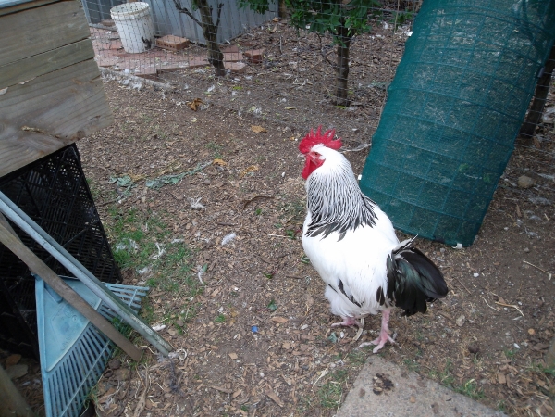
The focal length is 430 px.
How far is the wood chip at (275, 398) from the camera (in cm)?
105.0
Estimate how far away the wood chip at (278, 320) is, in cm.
124.2
